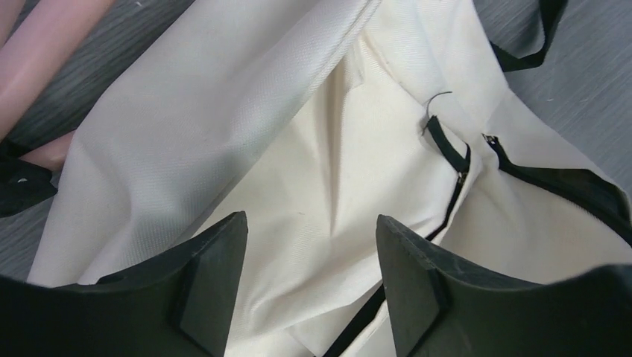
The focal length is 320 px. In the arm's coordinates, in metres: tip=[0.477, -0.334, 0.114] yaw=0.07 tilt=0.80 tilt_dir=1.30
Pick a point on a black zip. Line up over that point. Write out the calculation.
Black zip: pixel (573, 184)
Where the gripper would land: (281, 197)
Gap right in the image ≈ 0.223 m
Gap up in the image ≈ 0.001 m
Image right, in the arm's axes = (cos(yaw), sin(yaw)) = (cos(0.07), sin(0.07)) = (0.998, 0.070)
Image up, in the arm's axes = (-sin(yaw), cos(yaw)) = (-0.070, 0.998)
Move = gap right × image right + gap up × image up = 0.223 × (0.998, 0.070) + 0.001 × (-0.070, 0.998) = (0.222, 0.017) m
Target = tip + move = (0.477, -0.334) + (0.222, 0.017) = (0.699, -0.317) m
Length of the move = √(0.222² + 0.017²) = 0.223 m
Lined up already (within 0.02 m)? 0.223 ≥ 0.02, so no
